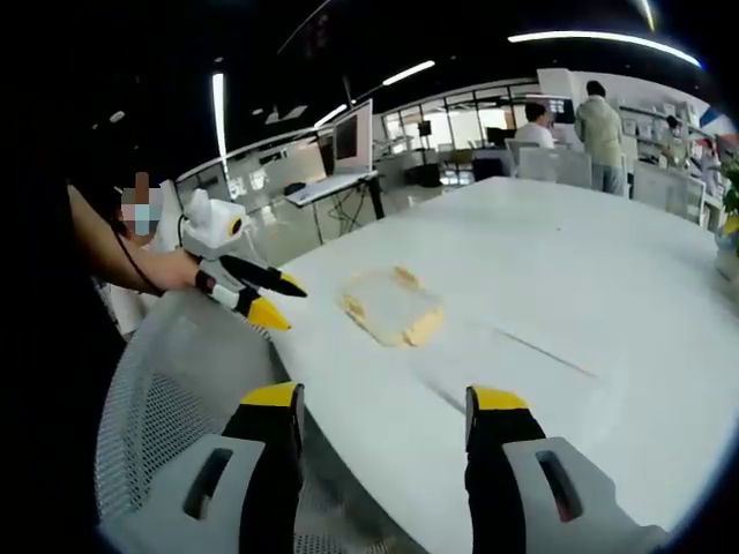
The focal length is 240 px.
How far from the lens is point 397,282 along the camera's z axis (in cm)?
41.8

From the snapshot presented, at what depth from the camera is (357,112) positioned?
27.22 inches

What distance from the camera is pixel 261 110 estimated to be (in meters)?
3.729

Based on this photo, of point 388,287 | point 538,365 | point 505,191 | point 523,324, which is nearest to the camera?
point 538,365

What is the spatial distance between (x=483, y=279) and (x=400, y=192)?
15.881 ft

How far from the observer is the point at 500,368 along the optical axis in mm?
223

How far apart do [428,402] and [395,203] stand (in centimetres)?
423.6

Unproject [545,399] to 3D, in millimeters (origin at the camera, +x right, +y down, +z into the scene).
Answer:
(158, 114, 174)

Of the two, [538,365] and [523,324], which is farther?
[523,324]

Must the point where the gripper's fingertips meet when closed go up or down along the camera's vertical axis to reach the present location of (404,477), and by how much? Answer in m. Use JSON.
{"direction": "down", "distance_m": 0.108}

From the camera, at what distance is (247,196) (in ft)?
15.648

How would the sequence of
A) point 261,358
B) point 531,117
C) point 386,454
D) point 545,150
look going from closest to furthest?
1. point 386,454
2. point 261,358
3. point 545,150
4. point 531,117

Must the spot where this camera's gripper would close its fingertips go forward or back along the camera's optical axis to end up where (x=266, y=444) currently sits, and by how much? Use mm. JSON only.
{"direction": "back", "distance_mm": 68}

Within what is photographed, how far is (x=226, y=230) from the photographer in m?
0.252

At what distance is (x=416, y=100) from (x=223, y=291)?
20.717 ft

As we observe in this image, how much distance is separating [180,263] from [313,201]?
1.573 ft

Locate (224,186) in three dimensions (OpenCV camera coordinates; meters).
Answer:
(-3.639, -2.218, 4.609)

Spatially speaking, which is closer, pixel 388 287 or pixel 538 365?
pixel 538 365

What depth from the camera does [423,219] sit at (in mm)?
682

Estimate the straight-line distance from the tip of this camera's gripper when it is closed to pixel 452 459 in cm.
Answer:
11.1

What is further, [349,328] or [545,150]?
[545,150]

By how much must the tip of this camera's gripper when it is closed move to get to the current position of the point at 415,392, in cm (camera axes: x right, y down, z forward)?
(2.5, 5.8, 10.1)

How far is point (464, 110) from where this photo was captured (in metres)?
4.382

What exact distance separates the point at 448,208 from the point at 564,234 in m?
0.382

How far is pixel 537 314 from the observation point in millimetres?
270

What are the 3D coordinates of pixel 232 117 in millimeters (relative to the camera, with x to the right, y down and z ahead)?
(-2942, -3280, 3423)

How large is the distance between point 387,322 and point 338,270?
0.217 meters
